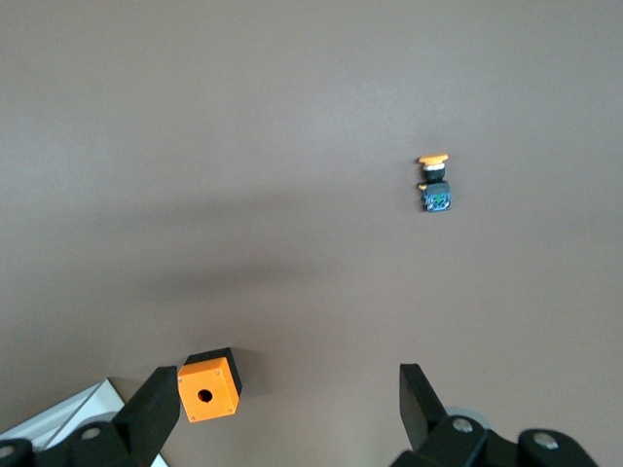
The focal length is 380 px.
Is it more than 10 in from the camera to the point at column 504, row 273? Yes
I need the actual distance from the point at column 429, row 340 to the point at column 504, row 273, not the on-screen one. 6.1 in
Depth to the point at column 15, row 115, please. 21.1 in
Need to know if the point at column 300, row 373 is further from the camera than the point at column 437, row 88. Yes
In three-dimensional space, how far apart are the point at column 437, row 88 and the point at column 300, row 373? 19.0 in
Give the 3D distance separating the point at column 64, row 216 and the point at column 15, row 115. 6.1 in
